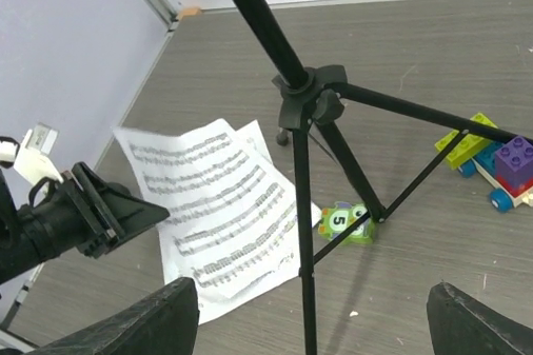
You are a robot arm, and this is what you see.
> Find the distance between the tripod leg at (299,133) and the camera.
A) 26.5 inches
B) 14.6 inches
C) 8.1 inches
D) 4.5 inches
B
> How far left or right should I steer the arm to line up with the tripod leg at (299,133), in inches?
0.5 inches to the left.
